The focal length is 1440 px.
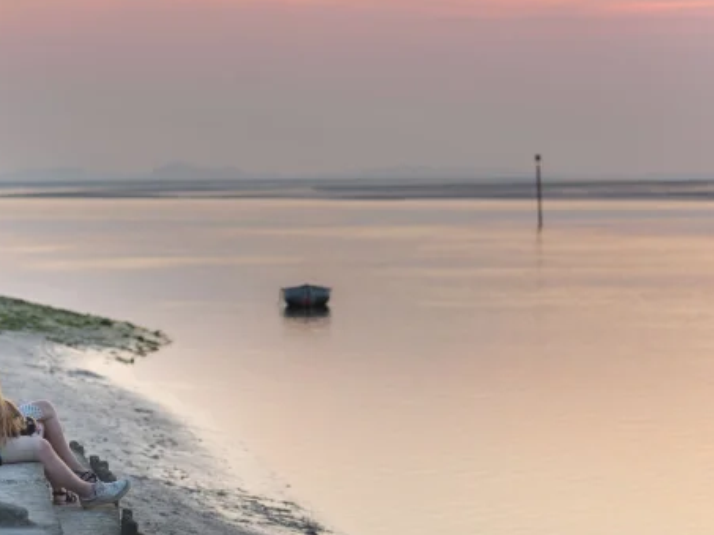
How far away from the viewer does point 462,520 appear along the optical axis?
814 inches

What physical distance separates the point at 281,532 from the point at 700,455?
9803mm

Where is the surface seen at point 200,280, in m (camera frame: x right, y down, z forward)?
(-7.64, 0.62, 70.49)

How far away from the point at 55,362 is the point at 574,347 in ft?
53.0

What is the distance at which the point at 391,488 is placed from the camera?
2285 centimetres

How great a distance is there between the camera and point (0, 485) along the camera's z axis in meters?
12.0

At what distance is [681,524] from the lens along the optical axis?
2073 cm

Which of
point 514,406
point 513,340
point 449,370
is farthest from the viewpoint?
point 513,340

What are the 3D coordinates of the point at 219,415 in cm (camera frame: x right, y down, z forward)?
(-283, 306, 2981)

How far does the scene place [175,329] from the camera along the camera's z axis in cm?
4742

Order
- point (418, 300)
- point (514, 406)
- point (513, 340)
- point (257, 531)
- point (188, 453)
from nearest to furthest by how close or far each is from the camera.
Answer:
point (257, 531), point (188, 453), point (514, 406), point (513, 340), point (418, 300)

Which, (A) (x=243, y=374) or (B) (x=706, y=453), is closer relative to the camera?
(B) (x=706, y=453)

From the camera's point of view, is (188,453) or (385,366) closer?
(188,453)

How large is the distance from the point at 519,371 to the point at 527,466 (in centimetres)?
1300

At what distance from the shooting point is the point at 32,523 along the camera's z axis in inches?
440

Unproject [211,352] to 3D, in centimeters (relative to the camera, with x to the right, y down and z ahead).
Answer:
(-416, 244, 4137)

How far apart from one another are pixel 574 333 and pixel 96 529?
3541 centimetres

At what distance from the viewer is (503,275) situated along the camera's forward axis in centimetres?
7516

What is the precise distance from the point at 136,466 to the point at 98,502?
8.72 meters

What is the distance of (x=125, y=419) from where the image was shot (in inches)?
1076

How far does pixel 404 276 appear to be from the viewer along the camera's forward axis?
72.7 m

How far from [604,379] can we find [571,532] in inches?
636

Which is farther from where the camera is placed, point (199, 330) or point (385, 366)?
point (199, 330)
